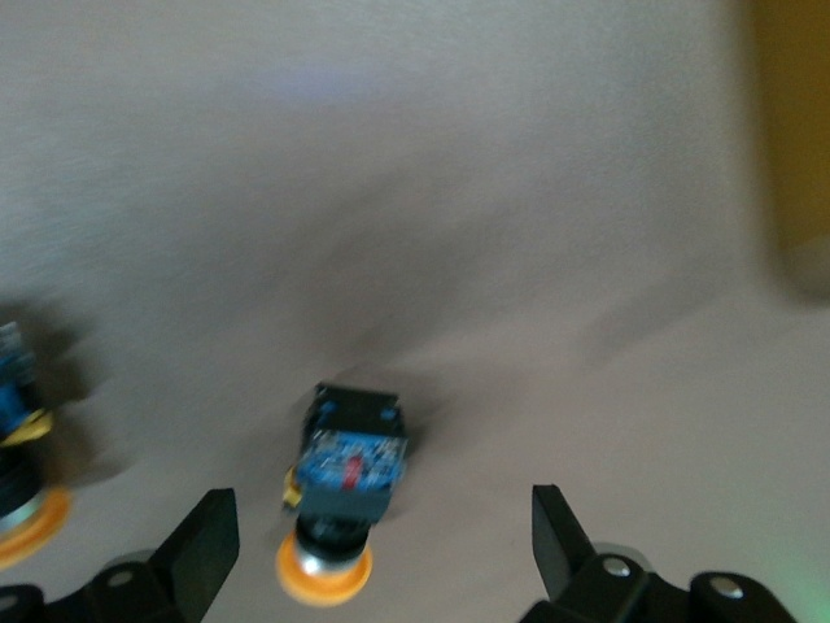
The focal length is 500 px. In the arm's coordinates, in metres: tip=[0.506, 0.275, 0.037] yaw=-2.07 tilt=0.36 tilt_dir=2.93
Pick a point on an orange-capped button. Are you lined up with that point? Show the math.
Orange-capped button: at (341, 487)
Spot straight below the gripper: (382, 462)
Error right in the picture ≈ -0.015 m
Error up in the picture ≈ -0.008 m
Picture right, in the arm's axes = (cos(yaw), sin(yaw)) = (cos(-2.07), sin(-2.07)) = (-0.479, -0.878)
Picture up, in the arm's axes = (-sin(yaw), cos(yaw)) = (0.878, -0.479)
Move = error right × picture right + error up × picture up = -0.015 × (-0.479, -0.878) + (-0.008) × (0.878, -0.479) = (0.000, 0.017) m
Target = tip + move = (0.506, 0.275) + (0.000, 0.017) = (0.506, 0.292) m
Length of the move = √(0.000² + 0.017²) = 0.017 m
Lined up (within 0.02 m)? 0.017 < 0.02, so yes
